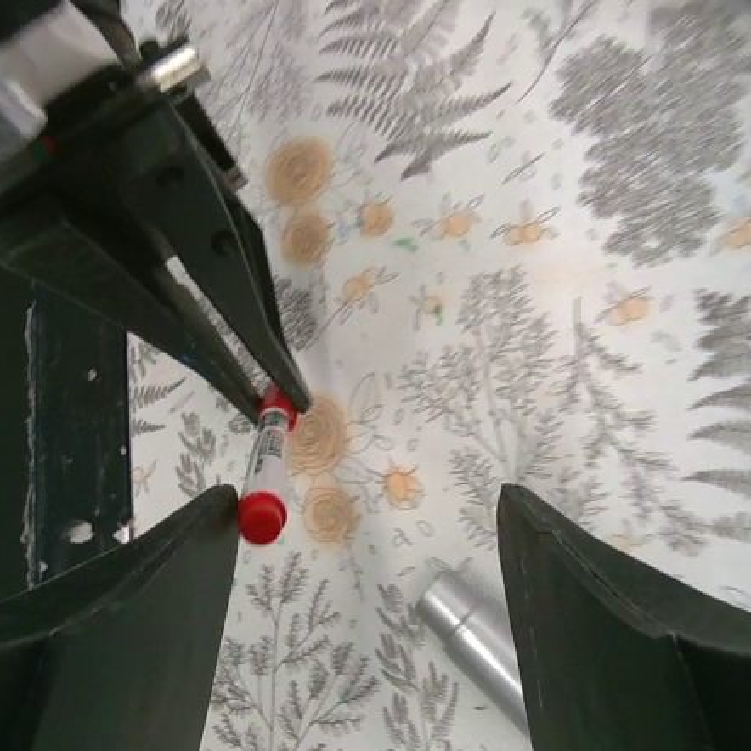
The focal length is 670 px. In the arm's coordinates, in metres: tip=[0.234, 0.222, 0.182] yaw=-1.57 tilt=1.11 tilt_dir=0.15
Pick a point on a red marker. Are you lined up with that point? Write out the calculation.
Red marker: at (262, 508)
Where the gripper would land if lowered straight down: (477, 530)
Gap right in the image ≈ -0.017 m
Gap up in the image ≈ -0.003 m
Image right, in the arm's axes = (cos(yaw), sin(yaw)) = (cos(-1.57), sin(-1.57)) = (0.001, -1.000)
Image up, in the arm's axes = (-sin(yaw), cos(yaw)) = (1.000, 0.001)
Move = gap right * image right + gap up * image up = -0.017 * (0.001, -1.000) + (-0.003) * (1.000, 0.001) = (-0.003, 0.017) m
Goal = tip + move = (0.234, 0.222) + (-0.003, 0.017) = (0.231, 0.239) m
Length of the move = sqrt((-0.003)^2 + 0.017^2) = 0.017 m
Lined up (within 0.02 m)? 0.017 < 0.02, so yes
